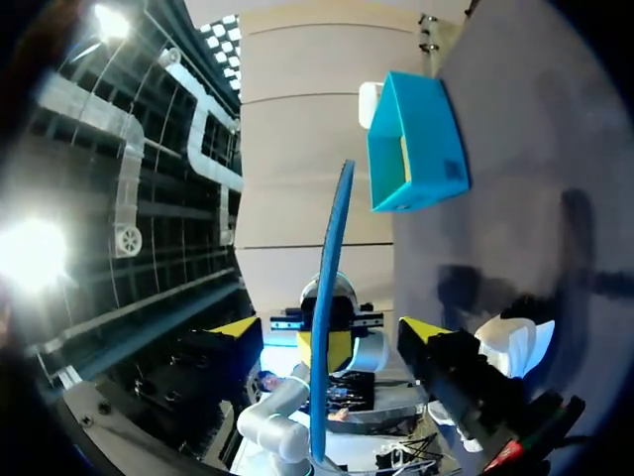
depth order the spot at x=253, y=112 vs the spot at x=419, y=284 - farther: The spot at x=253, y=112.
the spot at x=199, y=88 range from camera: 3.2 m.
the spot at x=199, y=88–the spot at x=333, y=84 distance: 4.2 m.
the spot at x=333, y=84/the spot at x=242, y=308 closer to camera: The spot at x=333, y=84.
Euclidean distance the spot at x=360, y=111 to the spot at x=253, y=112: 1.0 m.
